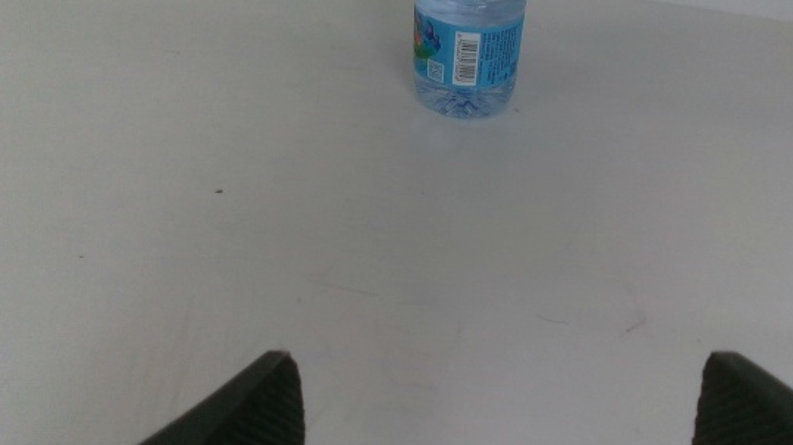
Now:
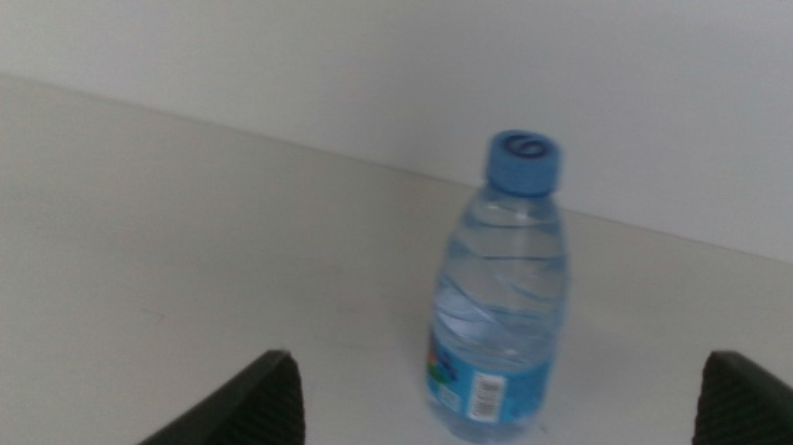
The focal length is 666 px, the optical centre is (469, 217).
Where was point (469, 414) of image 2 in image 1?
[453, 81]
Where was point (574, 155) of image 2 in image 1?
out of view
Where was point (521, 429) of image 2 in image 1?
[497, 100]
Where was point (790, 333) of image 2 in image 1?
[725, 51]
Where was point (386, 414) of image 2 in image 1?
[383, 104]
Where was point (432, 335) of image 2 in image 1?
[416, 13]
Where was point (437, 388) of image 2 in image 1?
[424, 66]
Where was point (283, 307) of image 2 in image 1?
[282, 44]
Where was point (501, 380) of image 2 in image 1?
[478, 38]
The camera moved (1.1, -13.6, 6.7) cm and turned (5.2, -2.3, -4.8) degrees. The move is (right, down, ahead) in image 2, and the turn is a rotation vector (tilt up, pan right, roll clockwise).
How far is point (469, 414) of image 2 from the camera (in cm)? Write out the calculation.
Same point in image 1: (453, 81)
Lens distortion: small
Corrected for the turn = (453, 81) rotated by (-5.2, 2.3, 4.8) degrees = (489, 143)
Disparity in y = 143 - 414 = -271 px
Pixels from centre = 143 - 217 = -74 px
Depth = (focal length * move down - pixels from centre * move ahead) / disparity = (666 * (-13.6) - (-74) * 6.7) / (-271) = (-9057.6 - (-495.8)) / (-271) = -8561.8 / (-271) = 31.6 cm
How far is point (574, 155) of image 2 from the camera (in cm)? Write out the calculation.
Same point in image 1: out of view, so can't triangulate
Estimated depth ~ 49.8 cm
